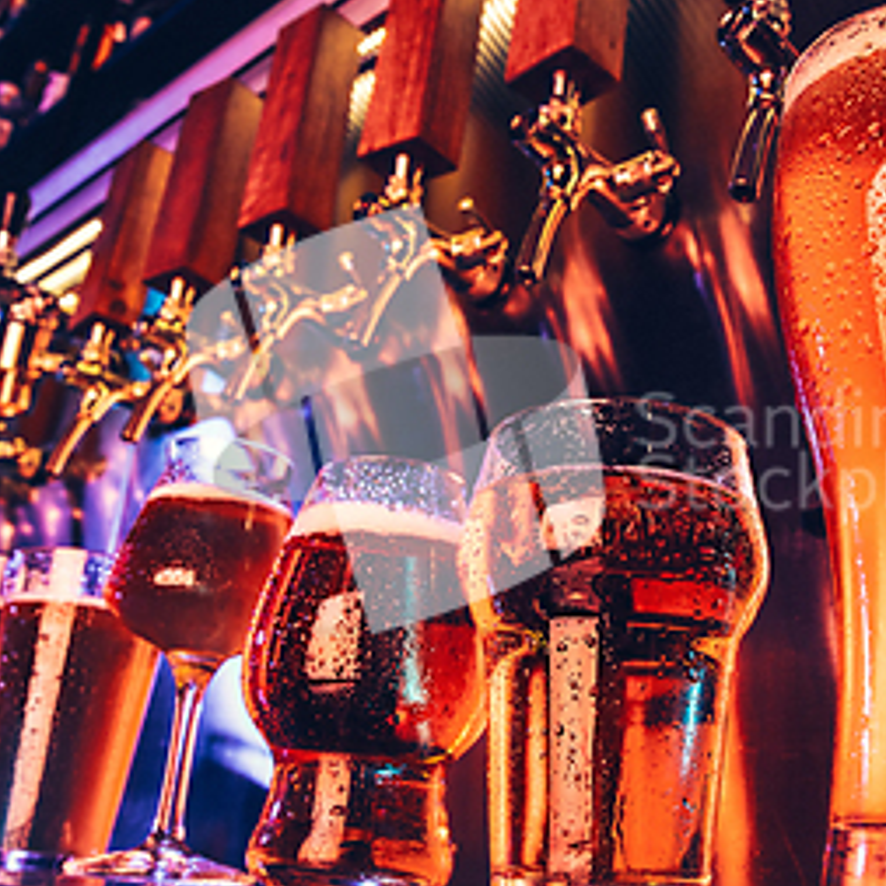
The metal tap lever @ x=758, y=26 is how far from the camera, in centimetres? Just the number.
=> 47.6
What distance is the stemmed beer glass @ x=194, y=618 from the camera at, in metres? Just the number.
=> 0.502
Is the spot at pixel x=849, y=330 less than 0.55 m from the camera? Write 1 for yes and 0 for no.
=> 1
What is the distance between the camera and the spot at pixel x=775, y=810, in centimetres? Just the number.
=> 47.5
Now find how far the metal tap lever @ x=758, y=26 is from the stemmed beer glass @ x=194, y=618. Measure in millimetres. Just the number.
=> 314
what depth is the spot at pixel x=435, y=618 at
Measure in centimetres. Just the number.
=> 45.0
